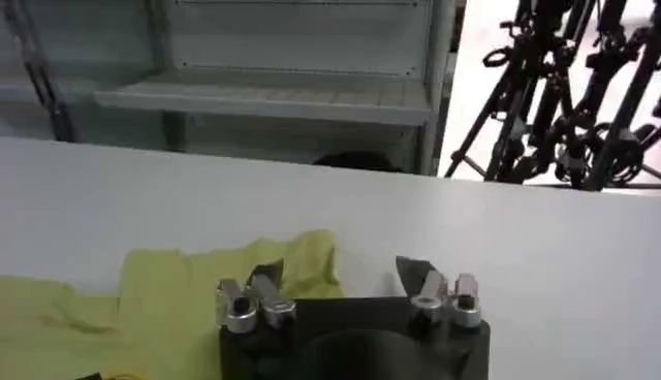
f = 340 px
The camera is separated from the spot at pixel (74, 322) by 7.7 in.
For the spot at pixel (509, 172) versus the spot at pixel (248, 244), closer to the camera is the spot at pixel (248, 244).
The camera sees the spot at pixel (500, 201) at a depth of 12.5 in.
